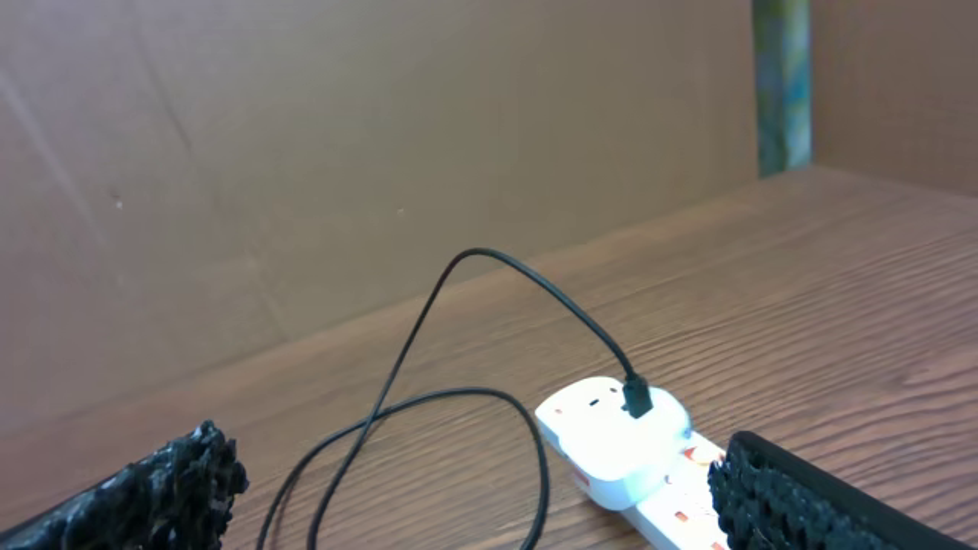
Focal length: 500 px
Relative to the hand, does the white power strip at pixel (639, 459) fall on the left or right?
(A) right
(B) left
(A)
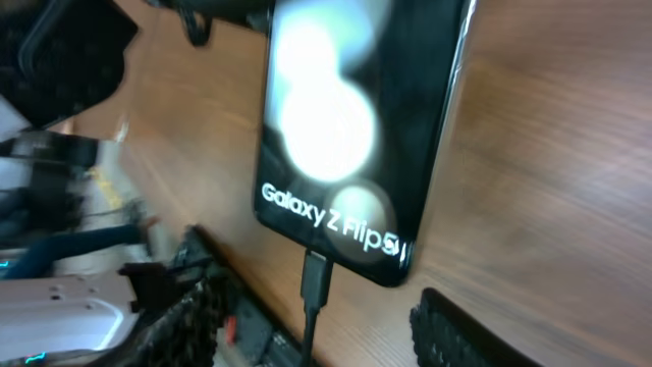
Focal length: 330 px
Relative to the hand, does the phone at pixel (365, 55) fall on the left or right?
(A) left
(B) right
(B)
